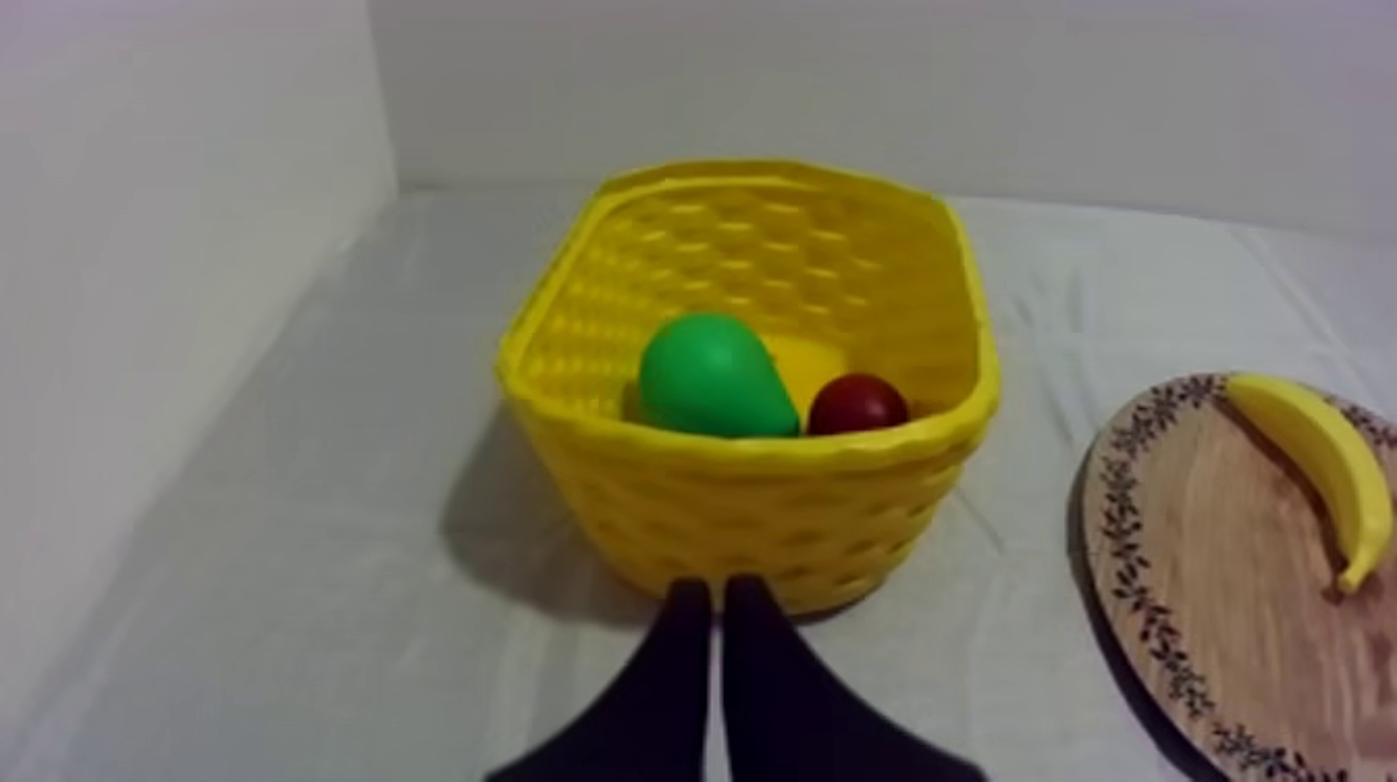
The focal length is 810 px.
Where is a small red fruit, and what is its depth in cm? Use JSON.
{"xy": [857, 406], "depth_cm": 33.4}
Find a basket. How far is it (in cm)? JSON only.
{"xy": [759, 489], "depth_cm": 24.6}
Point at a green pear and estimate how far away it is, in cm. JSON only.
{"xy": [714, 375], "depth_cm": 33.3}
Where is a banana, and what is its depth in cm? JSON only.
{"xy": [1319, 450], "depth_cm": 32.7}
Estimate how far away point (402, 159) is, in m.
0.672
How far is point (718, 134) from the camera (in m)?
0.632
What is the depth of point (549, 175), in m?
0.669
